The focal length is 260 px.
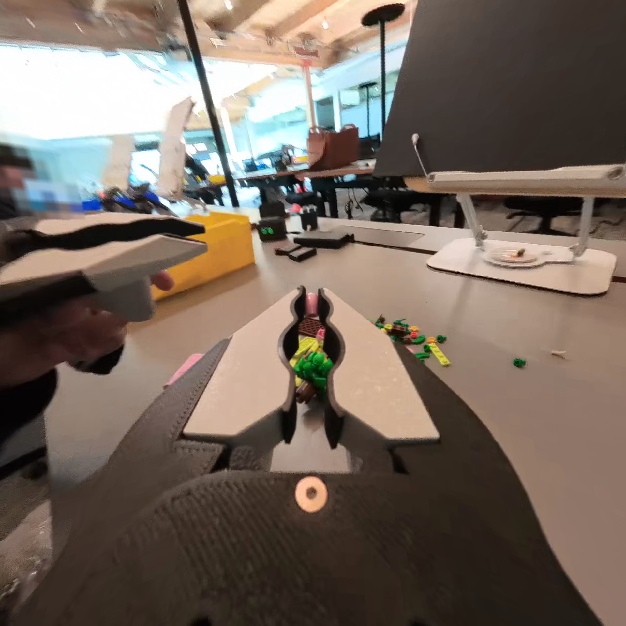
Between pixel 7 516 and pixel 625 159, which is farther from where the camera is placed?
pixel 7 516

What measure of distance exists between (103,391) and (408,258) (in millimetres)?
504

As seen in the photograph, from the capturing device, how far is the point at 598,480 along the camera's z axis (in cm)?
16.4

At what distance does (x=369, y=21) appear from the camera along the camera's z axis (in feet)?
8.282

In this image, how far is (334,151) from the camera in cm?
220.4

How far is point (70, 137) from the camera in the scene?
4509 millimetres

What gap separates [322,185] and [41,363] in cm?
249.4

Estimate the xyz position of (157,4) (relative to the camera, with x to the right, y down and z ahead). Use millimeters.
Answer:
(-2548, -5062, 4308)

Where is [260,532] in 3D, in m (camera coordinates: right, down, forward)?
(-0.009, 0.037, 0.045)

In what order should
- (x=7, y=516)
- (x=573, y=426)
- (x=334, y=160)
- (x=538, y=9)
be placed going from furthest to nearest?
1. (x=334, y=160)
2. (x=7, y=516)
3. (x=538, y=9)
4. (x=573, y=426)

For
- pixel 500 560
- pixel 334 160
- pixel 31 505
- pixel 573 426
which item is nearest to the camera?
pixel 500 560

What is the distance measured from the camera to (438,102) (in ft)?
1.276

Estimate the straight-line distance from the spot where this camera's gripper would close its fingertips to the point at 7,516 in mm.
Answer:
1323

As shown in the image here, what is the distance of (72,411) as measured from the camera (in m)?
0.278

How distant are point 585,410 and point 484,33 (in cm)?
45.9

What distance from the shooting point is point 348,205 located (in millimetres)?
2105

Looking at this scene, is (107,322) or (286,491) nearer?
(286,491)

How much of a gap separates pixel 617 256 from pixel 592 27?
300 millimetres

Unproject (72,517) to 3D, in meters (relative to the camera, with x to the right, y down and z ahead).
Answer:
(-0.172, 0.147, 0.188)

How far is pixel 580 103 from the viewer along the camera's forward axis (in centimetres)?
27.1

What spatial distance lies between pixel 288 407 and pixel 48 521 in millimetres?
366

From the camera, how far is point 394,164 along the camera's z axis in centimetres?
45.2

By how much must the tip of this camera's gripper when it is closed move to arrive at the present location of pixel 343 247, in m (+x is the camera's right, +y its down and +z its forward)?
(0.071, -0.138, 0.456)

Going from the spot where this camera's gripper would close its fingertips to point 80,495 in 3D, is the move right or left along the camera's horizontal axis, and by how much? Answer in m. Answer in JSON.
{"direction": "left", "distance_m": 0.178}

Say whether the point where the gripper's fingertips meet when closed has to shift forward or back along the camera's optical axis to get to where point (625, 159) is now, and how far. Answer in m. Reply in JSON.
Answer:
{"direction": "forward", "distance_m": 0.096}

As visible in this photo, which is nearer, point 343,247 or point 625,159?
point 625,159

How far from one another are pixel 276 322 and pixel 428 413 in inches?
2.40
